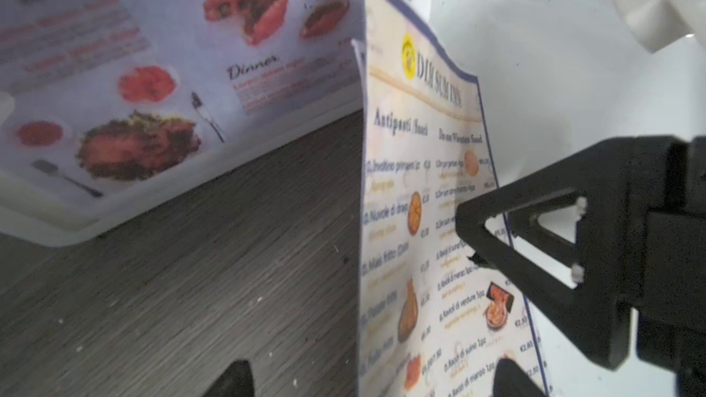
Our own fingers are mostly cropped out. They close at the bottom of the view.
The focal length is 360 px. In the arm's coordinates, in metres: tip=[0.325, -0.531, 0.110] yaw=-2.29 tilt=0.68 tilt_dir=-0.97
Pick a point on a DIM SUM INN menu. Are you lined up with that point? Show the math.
DIM SUM INN menu: pixel (443, 314)
Spot straight below the gripper: (331, 320)
Gap right in the image ≈ 0.044 m
Gap up in the image ≈ 0.006 m
Image right, in the arm's axes = (cos(yaw), sin(yaw)) = (cos(-2.29), sin(-2.29)) = (-0.659, -0.752)
Image up, in the arm's axes = (-sin(yaw), cos(yaw)) = (0.752, -0.659)
Move = gap right * image right + gap up * image up = 0.044 * (-0.659, -0.752) + 0.006 * (0.752, -0.659) = (-0.024, -0.037) m
Goal = tip + move = (0.325, -0.531) + (-0.024, -0.037) = (0.301, -0.568) m
Distance to move = sqrt((-0.024)^2 + (-0.037)^2) = 0.044 m
Lined up (within 0.02 m)? 0.044 >= 0.02, so no
